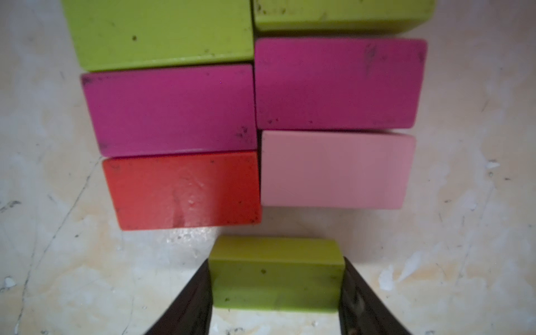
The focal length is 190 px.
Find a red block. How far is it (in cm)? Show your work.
Pixel: (182, 191)
Edge pixels: (110, 195), (259, 186)
Span in pixels = √((259 − 110)² + (195 − 186)²) = 149 px
Physical span ≈ 6.1 cm
Depth = focal length × physical span / span in pixels = 190 × 6.1 / 149 = 7.8 cm
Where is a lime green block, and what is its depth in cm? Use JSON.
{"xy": [275, 275], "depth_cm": 8.5}
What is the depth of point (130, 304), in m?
0.109
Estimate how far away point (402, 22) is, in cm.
6.6
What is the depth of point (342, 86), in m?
0.069
